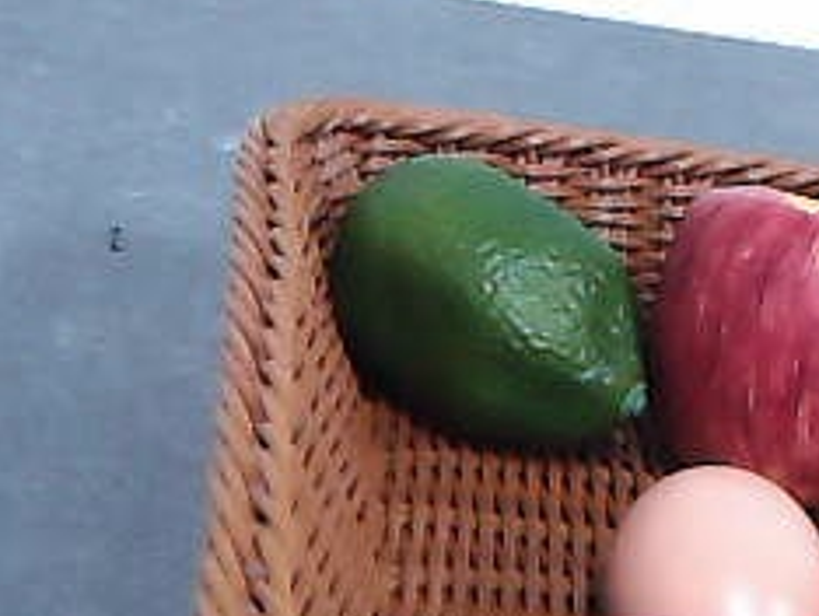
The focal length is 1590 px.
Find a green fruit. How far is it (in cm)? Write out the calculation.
Position in the image: (481, 299)
Opposite edges: (347, 217), (638, 411)
Apparent span = sqrt((638 - 347)**2 + (411 - 217)**2) = 350 px
Actual span ~ 8.1 cm
Depth = focal length * actual span / apparent span = 1590 * 8.1 / 350 = 36.8 cm
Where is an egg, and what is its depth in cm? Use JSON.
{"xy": [722, 568], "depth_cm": 28.7}
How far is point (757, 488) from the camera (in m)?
0.307
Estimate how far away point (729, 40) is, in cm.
73.7
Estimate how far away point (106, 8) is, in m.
0.616
